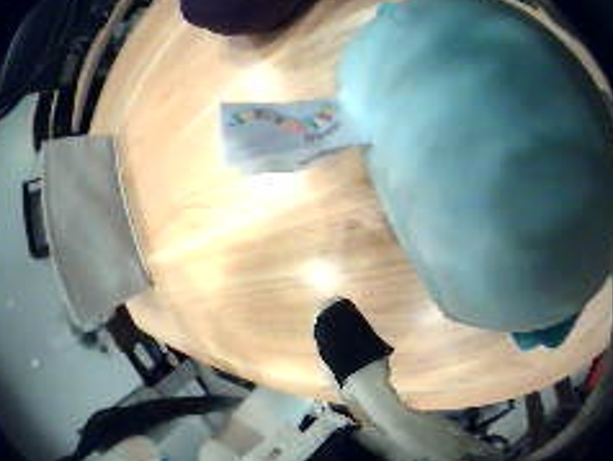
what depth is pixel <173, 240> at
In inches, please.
~9 inches.

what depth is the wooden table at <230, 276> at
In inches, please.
~7 inches.

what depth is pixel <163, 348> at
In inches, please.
~71 inches.

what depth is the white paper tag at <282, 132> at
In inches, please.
~2 inches.

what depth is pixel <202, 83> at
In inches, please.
~6 inches.

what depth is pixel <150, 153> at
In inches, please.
~8 inches.

